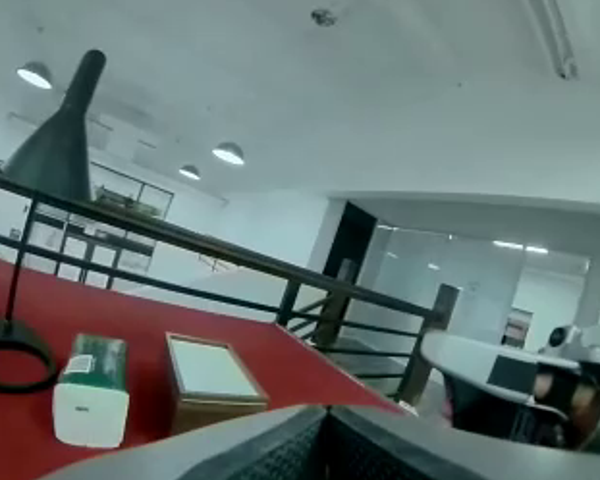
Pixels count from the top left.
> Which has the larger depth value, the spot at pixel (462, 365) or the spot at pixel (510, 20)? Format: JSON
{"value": "spot at pixel (510, 20)"}
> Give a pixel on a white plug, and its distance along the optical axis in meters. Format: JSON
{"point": null, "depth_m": null}
